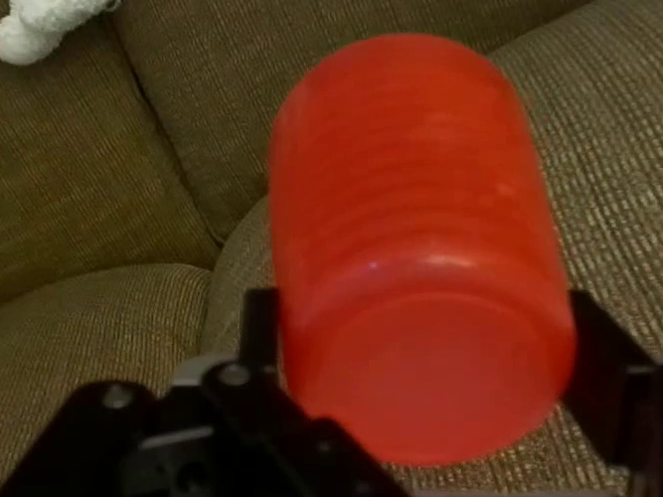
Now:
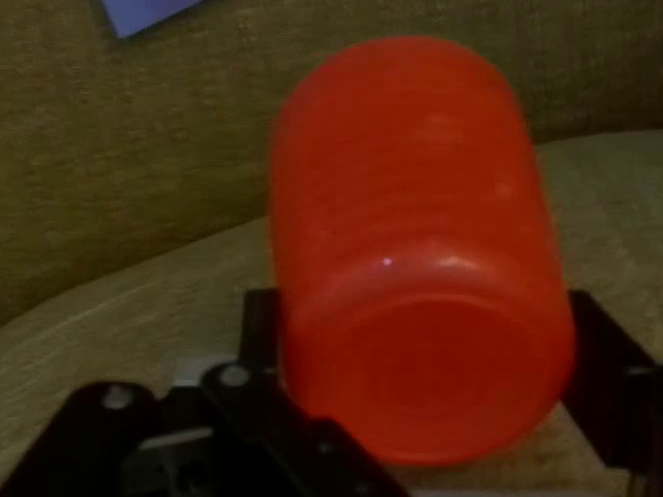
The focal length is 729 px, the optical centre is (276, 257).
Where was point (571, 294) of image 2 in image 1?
on the gripper
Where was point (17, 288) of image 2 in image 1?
[252, 181]
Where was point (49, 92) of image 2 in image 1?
[264, 23]
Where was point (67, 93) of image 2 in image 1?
[277, 21]
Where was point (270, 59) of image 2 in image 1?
out of view
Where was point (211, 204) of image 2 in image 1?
hidden
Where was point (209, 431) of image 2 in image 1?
on the gripper
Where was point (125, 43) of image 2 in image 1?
out of view
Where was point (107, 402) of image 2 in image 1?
on the gripper
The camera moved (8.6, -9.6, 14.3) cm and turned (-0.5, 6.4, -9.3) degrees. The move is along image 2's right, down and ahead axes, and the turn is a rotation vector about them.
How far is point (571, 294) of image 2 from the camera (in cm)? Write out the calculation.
Match in image 1: it moves with the camera, so can't triangulate
Depth by eye ≈ 15.8 cm
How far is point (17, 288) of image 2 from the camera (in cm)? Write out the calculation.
Match in image 1: (252, 181)
Lens distortion: small
Corrected for the turn = (252, 181) rotated by (0.5, -6.4, 9.3) degrees = (183, 164)
Parallax in x = 183 - 17 = 166 px
Pixels from centre = 183 - 276 = -93 px
Depth = (focal length * move right - pixels from centre * move ahead) / parallax = (729 * 8.6 - (-93) * 14.3) / 166 = (6269.4 - (-1329.9)) / 166 = 7599.3 / 166 = 45.8 cm
